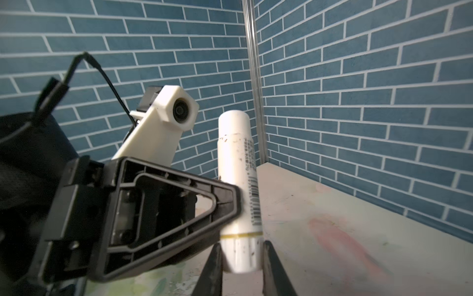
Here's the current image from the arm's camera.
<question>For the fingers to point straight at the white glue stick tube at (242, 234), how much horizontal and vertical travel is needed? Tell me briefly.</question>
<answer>Slide 2 mm to the right and 14 mm up.</answer>
